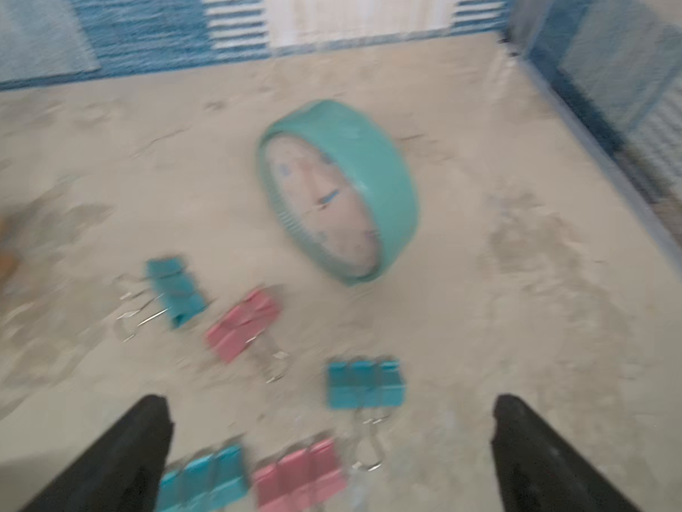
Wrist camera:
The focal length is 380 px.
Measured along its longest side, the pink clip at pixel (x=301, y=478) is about 0.052 m.
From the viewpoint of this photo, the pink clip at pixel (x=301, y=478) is 0.226 m away.
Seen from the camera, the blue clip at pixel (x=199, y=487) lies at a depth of 0.222 m.
